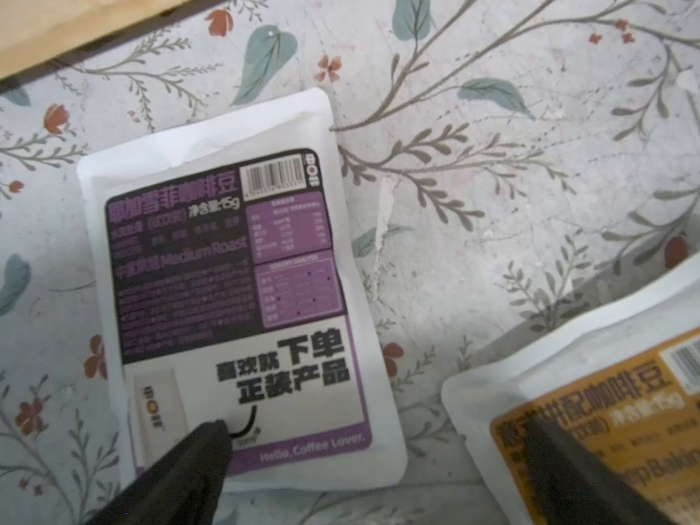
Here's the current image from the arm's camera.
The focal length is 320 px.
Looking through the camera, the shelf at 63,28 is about 0.112 meters away.
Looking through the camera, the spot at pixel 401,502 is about 0.102 meters away.
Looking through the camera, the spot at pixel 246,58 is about 0.125 meters away.
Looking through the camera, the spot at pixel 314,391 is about 0.099 meters away.
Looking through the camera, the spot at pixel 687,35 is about 0.098 meters away.
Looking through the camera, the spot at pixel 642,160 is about 0.097 meters away.
